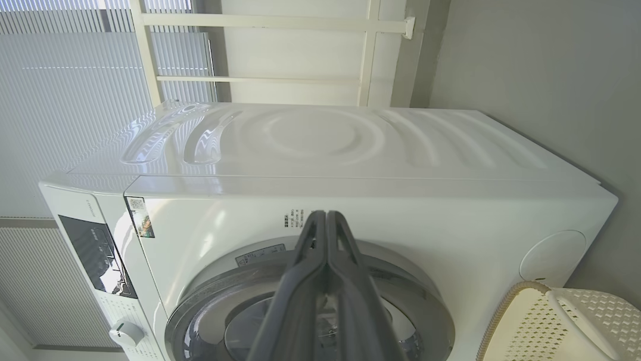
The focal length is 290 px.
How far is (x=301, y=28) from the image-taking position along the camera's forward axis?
1.037 meters

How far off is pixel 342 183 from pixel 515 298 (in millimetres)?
312

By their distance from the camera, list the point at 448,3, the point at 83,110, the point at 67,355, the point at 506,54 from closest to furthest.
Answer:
1. the point at 506,54
2. the point at 448,3
3. the point at 83,110
4. the point at 67,355

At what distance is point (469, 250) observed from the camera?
41.1 cm

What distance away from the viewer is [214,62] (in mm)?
1079

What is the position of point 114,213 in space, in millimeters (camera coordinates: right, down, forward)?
(-266, 43, 370)

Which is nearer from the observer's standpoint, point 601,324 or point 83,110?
point 601,324

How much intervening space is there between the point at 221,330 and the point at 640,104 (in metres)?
0.682

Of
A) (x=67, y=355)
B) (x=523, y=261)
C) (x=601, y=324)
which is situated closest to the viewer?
(x=601, y=324)

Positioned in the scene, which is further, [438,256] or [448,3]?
[448,3]

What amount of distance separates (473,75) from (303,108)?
49.4 centimetres

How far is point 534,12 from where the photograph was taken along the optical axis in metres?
0.565

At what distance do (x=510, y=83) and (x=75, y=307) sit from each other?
2306mm

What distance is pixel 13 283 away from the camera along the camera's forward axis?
1.522m

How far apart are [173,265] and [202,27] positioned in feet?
3.027

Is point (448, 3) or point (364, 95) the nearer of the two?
point (448, 3)

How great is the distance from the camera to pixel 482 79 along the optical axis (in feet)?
2.448

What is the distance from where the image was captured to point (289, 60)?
1.089 m

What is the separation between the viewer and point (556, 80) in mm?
518

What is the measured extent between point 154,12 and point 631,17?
1221 mm

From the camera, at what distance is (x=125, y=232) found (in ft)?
1.265

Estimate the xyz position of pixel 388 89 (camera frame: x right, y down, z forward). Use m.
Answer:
(0.280, -0.367, 1.172)

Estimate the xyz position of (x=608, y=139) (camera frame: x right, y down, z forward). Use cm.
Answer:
(43.4, -6.1, 42.1)
